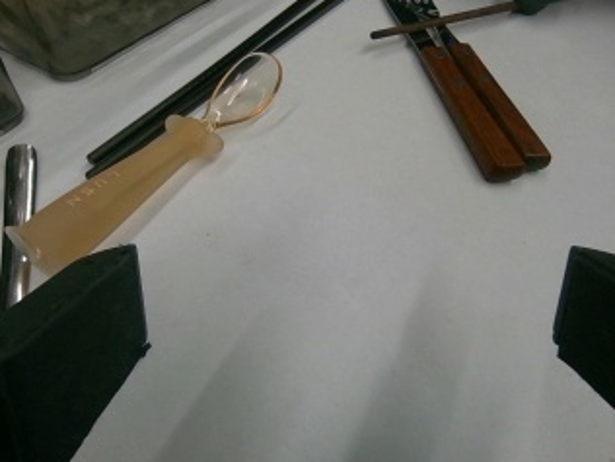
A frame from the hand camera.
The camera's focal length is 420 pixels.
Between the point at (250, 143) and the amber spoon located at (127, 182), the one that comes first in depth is the amber spoon located at (127, 182).
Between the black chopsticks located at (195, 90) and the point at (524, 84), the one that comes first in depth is the black chopsticks located at (195, 90).
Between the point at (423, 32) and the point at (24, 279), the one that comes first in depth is the point at (24, 279).
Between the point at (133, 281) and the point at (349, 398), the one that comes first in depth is the point at (133, 281).
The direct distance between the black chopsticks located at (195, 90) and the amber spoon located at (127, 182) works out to 2.8 in.
